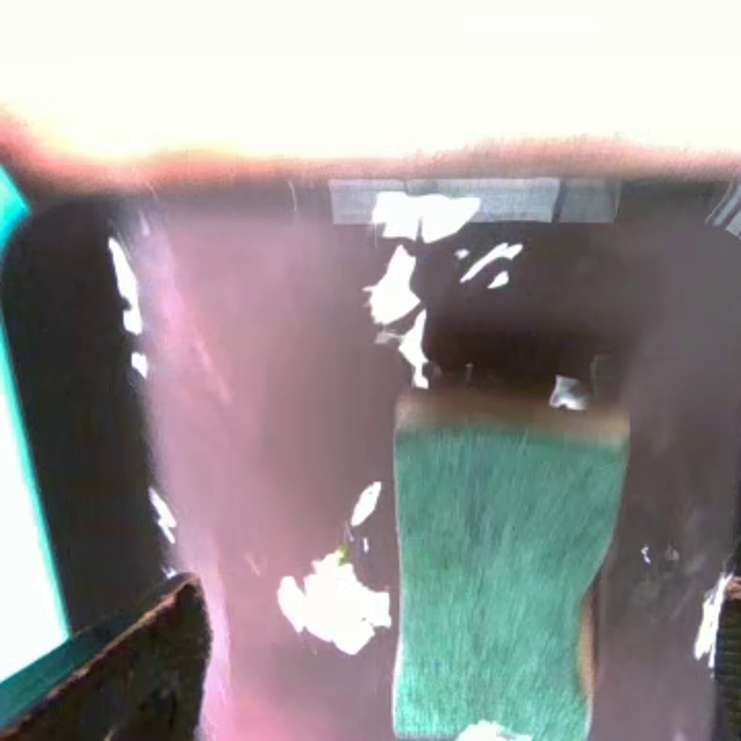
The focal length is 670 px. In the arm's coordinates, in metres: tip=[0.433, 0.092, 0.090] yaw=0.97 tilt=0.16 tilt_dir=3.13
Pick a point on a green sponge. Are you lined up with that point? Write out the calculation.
Green sponge: pixel (509, 464)
Spot straight below the gripper: (484, 436)
Offset right in the image: about 0.006 m
Offset up in the image: about -0.007 m
Image right, in the arm's axes = (cos(yaw), sin(yaw)) = (cos(0.97), sin(0.97)) = (0.565, 0.825)
Image up, in the arm's axes = (-sin(yaw), cos(yaw)) = (-0.825, 0.565)
Move = offset right * image right + offset up * image up = 0.006 * (0.565, 0.825) + (-0.007) * (-0.825, 0.565) = (0.009, 0.001) m
Target = tip + move = (0.433, 0.092) + (0.009, 0.001) = (0.442, 0.093) m
Distance to move = sqrt(0.009^2 + 0.001^2) = 0.009 m
Lined up (within 0.02 m)? 0.009 < 0.02, so yes
